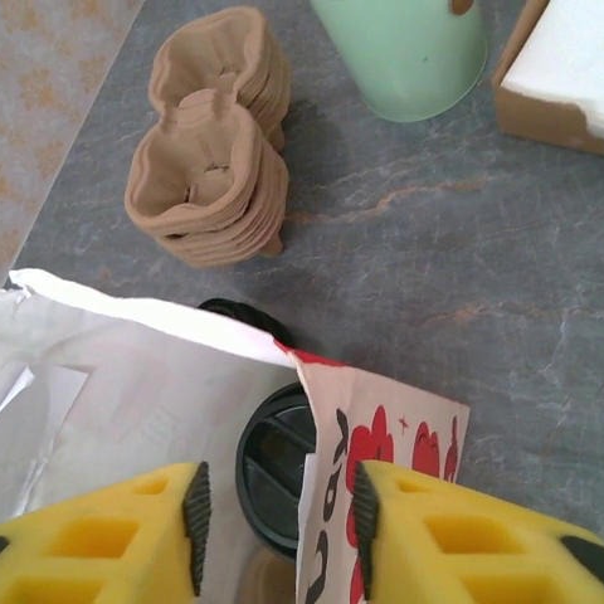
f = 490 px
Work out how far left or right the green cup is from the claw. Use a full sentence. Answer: The arm's lateral step to align the jaws with the green cup is 9.2 cm to the right.
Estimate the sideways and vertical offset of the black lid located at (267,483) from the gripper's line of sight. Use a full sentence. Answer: In the wrist camera view, aligning the jaws with the black lid located at (267,483) takes a move of 0.6 cm to the left and 11.1 cm down.
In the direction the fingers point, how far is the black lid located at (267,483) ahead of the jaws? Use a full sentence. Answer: Along the gripper's pointing direction, the black lid located at (267,483) lies ahead of the fingertips by 10.5 cm.
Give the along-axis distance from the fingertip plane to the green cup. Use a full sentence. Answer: The approach depth from the fingertips to the green cup is about 31.0 cm.
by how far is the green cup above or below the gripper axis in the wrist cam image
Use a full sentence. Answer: In the eye-in-hand camera, the up/down gap between the gripper's aim and the green cup is 7.7 cm up.
